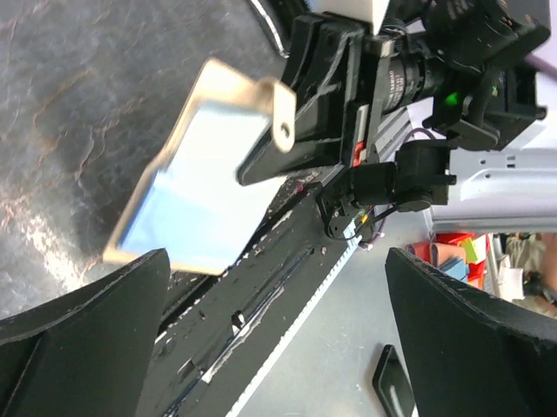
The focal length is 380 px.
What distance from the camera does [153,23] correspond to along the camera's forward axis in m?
0.33

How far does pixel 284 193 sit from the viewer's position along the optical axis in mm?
461

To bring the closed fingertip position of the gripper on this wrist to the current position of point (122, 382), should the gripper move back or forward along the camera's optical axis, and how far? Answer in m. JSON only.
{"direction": "back", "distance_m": 0.045}

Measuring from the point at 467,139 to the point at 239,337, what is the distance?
0.935ft

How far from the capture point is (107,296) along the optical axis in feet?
0.31

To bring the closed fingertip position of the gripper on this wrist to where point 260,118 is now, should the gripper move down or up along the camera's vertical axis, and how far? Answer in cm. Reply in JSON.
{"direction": "up", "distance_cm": 7.8}

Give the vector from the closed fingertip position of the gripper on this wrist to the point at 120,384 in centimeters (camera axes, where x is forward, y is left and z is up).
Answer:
(-4.6, 4.3, -3.0)

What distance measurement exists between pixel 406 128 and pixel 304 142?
57.3 centimetres

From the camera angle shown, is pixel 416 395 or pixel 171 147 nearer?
pixel 416 395

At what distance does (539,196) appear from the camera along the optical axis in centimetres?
44.6

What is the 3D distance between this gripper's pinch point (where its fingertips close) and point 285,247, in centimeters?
30.0

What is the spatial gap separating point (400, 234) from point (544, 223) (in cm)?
29.1

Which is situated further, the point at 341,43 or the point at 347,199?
the point at 347,199

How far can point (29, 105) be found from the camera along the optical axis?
0.819 feet

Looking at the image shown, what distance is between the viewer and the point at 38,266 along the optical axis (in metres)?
0.25

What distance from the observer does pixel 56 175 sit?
0.855 ft

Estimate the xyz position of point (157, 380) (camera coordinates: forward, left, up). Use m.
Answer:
(0.309, 0.100, -0.142)

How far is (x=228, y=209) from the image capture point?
279 mm

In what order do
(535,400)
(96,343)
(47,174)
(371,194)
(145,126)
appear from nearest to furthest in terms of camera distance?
(535,400), (96,343), (47,174), (145,126), (371,194)

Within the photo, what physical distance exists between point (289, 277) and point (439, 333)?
0.35m

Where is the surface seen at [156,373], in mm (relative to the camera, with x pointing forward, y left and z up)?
(310, 101, -137)

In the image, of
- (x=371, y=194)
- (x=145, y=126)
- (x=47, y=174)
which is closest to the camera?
(x=47, y=174)

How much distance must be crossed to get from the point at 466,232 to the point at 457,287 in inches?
32.06

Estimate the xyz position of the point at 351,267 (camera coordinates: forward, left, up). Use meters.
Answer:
(0.564, -0.109, -0.088)

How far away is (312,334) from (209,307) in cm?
17.8

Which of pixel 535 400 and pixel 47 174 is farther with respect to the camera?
pixel 47 174

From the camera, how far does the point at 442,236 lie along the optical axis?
0.85m
